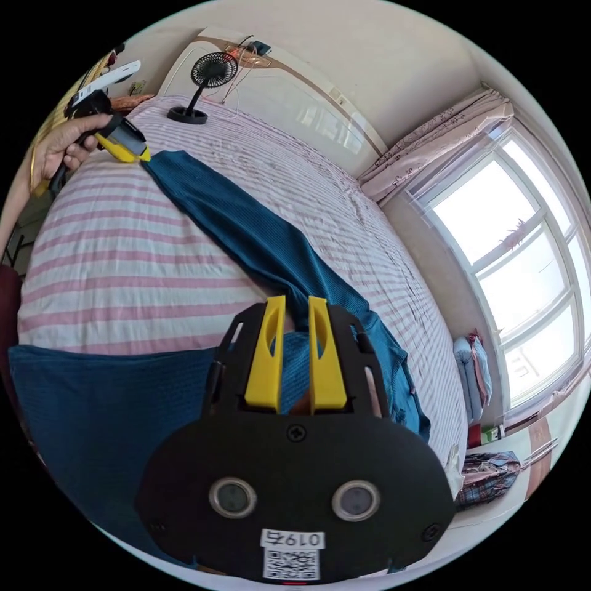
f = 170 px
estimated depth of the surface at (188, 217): 19.6 centimeters
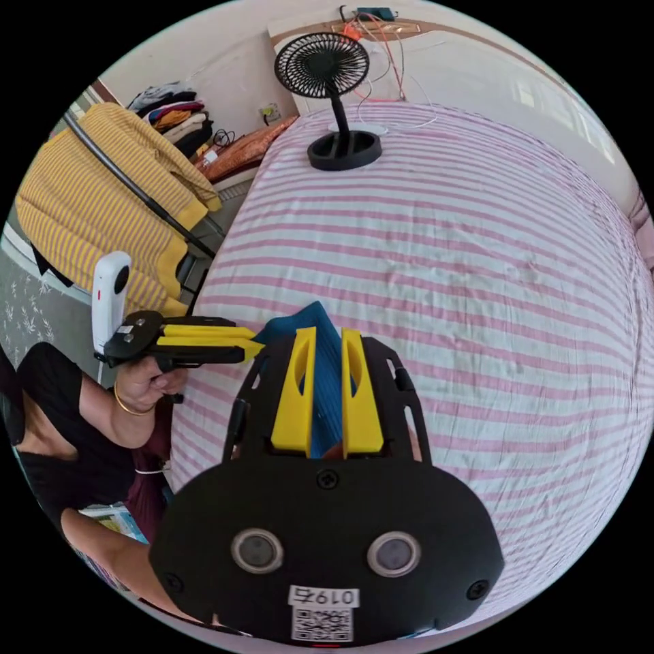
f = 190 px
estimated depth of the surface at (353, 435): 6.1 centimeters
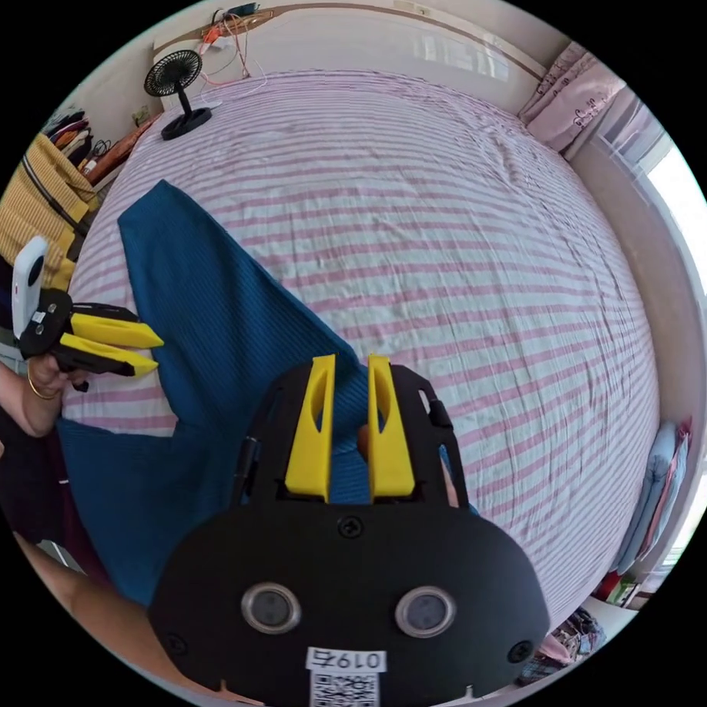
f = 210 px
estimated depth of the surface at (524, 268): 24.7 centimeters
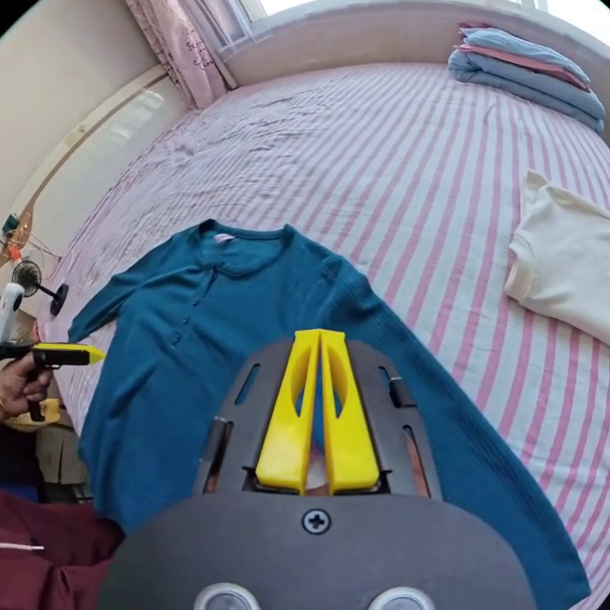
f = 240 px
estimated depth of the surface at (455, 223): 28.5 centimeters
